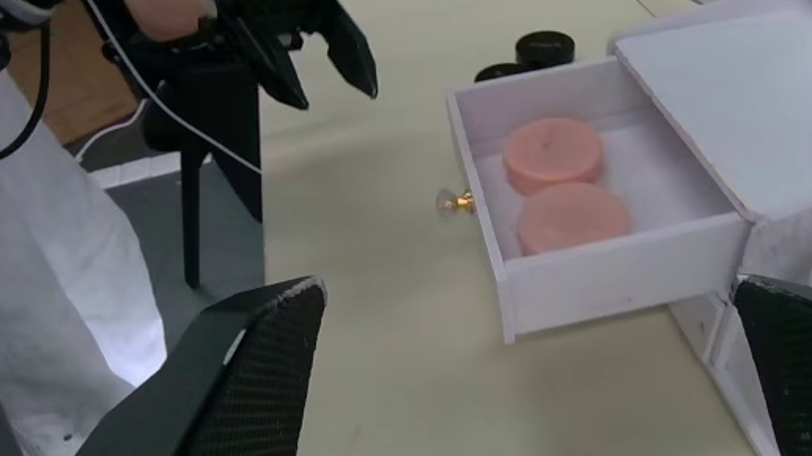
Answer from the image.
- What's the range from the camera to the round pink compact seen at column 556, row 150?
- 33.8 centimetres.
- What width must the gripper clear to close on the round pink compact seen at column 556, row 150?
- 5.4 centimetres.
